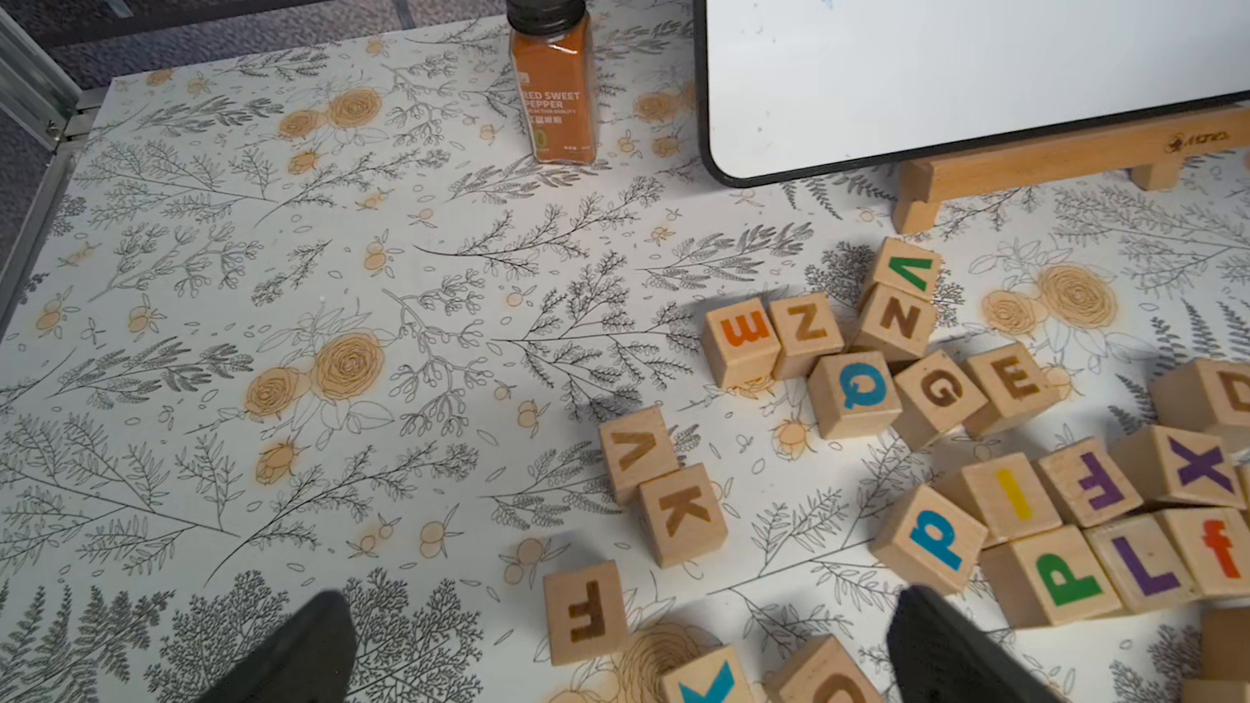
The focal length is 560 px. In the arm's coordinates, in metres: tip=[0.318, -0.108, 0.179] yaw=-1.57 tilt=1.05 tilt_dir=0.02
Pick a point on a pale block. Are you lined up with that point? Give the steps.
Pale block: at (703, 686)
Where the gripper would land, going straight down: (632, 658)
Offset right in the picture ≈ 0.026 m
Offset up in the picture ≈ -0.010 m
Picture right, in the arm's axes = (cos(yaw), sin(yaw)) = (cos(-1.57), sin(-1.57)) = (0.001, -1.000)
Picture up, in the arm's axes = (-sin(yaw), cos(yaw)) = (1.000, 0.001)
Move = offset right × picture right + offset up × picture up = 0.026 × (0.001, -1.000) + (-0.010) × (1.000, 0.001) = (-0.010, -0.026) m
New position = tip + move = (0.318, -0.108) + (-0.010, -0.026) = (0.308, -0.134) m
Distance to move = √((-0.010)² + (-0.026)²) = 0.028 m
Lined up (within 0.02 m)? 0.028 ≥ 0.02, so no
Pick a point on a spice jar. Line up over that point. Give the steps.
Spice jar: at (554, 71)
Where the gripper would land, going straight down: (632, 658)
Offset right in the picture ≈ -0.037 m
Offset up in the picture ≈ 0.262 m
Picture right, in the arm's axes = (cos(yaw), sin(yaw)) = (cos(-1.57), sin(-1.57)) = (0.001, -1.000)
Picture up, in the arm's axes = (-sin(yaw), cos(yaw)) = (1.000, 0.001)
Move = offset right × picture right + offset up × picture up = -0.037 × (0.001, -1.000) + 0.262 × (1.000, 0.001) = (0.262, 0.037) m
New position = tip + move = (0.318, -0.108) + (0.262, 0.037) = (0.580, -0.071) m
Distance to move = √(0.262² + 0.037²) = 0.265 m
Lined up before moving (within 0.02 m)? 0.265 ≥ 0.02, so no
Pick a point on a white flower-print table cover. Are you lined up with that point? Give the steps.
White flower-print table cover: at (340, 318)
Where the gripper would land, going straight down: (632, 658)
Offset right in the picture ≈ -0.168 m
Offset up in the picture ≈ 0.160 m
Picture right, in the arm's axes = (cos(yaw), sin(yaw)) = (cos(-1.57), sin(-1.57)) = (0.001, -1.000)
Picture up, in the arm's axes = (-sin(yaw), cos(yaw)) = (1.000, 0.001)
Move = offset right × picture right + offset up × picture up = -0.168 × (0.001, -1.000) + 0.160 × (1.000, 0.001) = (0.160, 0.168) m
New position = tip + move = (0.318, -0.108) + (0.160, 0.168) = (0.478, 0.060) m
Distance to move = √(0.160² + 0.168²) = 0.232 m
Lined up (within 0.02 m)? 0.232 ≥ 0.02, so no
